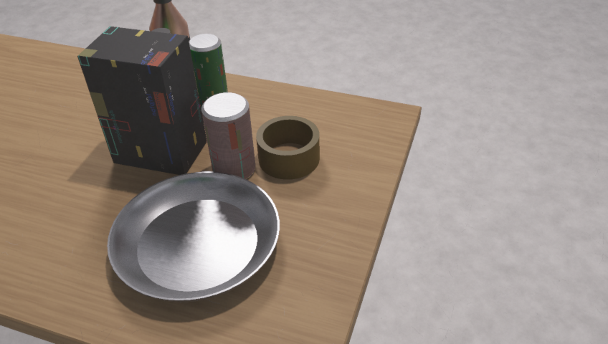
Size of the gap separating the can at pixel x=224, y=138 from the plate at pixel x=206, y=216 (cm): 0.8 centimeters
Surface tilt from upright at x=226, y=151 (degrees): 0°
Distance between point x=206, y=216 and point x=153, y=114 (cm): 16.1 centimeters
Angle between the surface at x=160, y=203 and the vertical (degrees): 59°
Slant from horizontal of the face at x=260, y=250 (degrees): 29°
